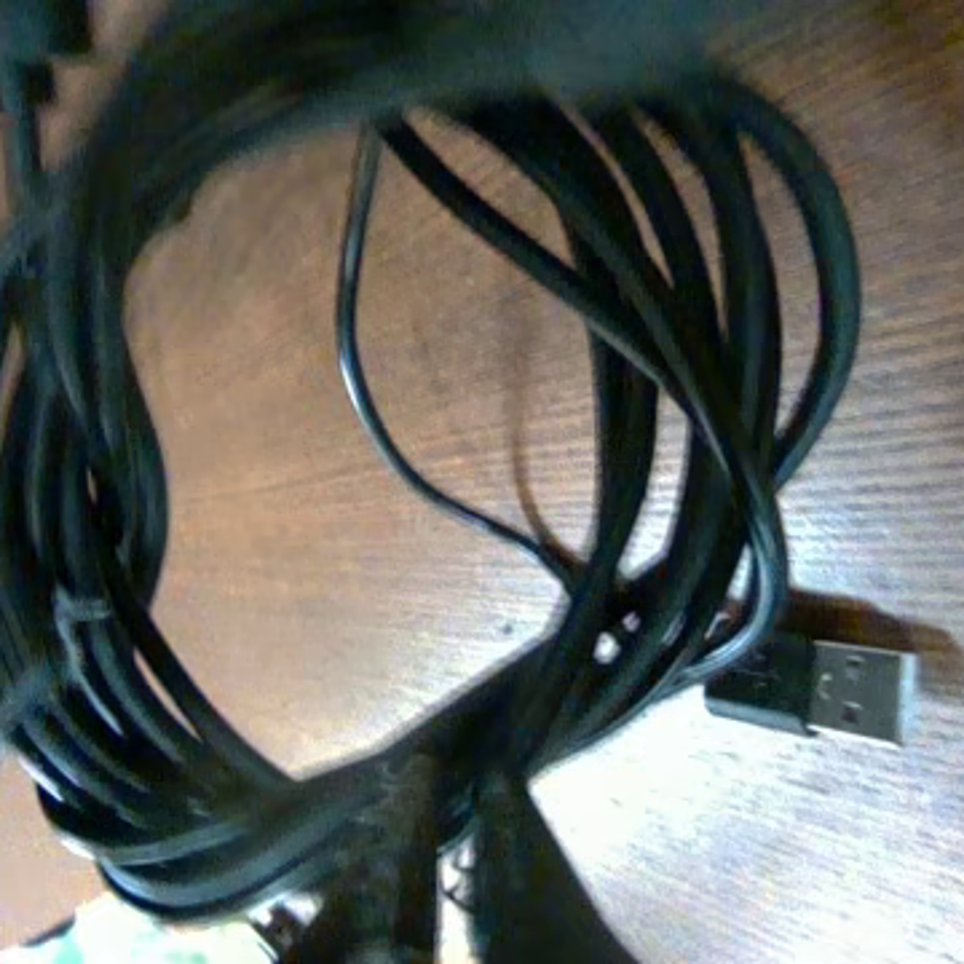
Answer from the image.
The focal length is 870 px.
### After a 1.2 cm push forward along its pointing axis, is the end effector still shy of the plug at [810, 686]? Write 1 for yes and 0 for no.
1

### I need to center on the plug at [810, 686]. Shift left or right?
right

